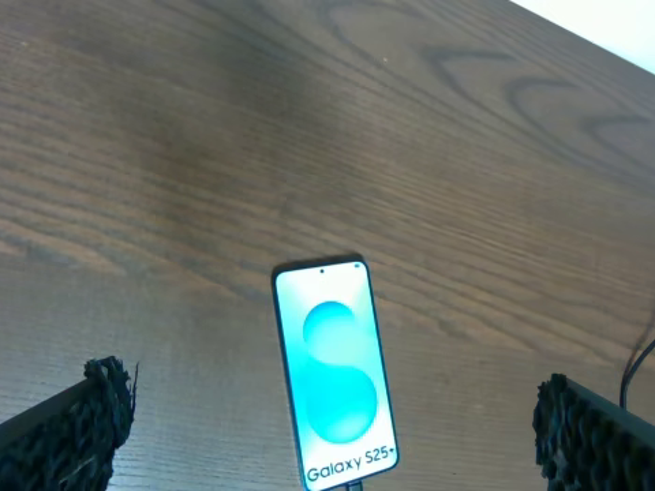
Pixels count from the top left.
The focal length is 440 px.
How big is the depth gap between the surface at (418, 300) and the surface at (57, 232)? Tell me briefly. By about 8.2 cm.
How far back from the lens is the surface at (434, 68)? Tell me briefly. I'd say 40.5 cm.
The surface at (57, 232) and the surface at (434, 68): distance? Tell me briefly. It's about 33.4 cm.
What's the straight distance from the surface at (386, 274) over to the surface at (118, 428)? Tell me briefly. Best guess: 27.5 cm.
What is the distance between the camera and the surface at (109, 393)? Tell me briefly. I'd estimate 9.5 cm.
